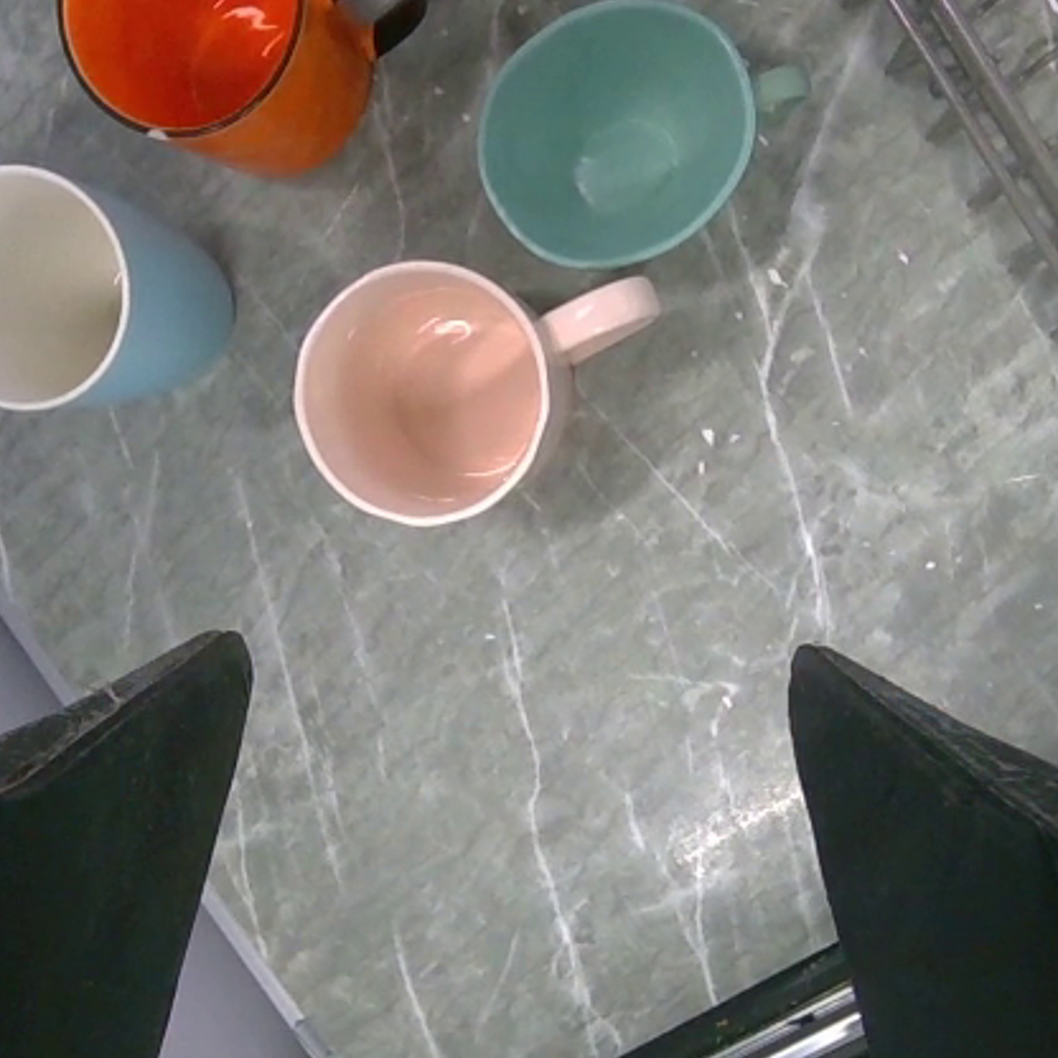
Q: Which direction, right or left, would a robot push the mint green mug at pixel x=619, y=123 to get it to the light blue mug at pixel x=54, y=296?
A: left
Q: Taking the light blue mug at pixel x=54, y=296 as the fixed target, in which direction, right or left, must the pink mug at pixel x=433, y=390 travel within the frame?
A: left
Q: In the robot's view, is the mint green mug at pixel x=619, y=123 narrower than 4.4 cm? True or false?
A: False.
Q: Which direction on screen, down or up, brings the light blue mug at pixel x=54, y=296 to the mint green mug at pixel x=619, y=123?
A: up
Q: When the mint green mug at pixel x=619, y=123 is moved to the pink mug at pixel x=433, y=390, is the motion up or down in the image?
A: down
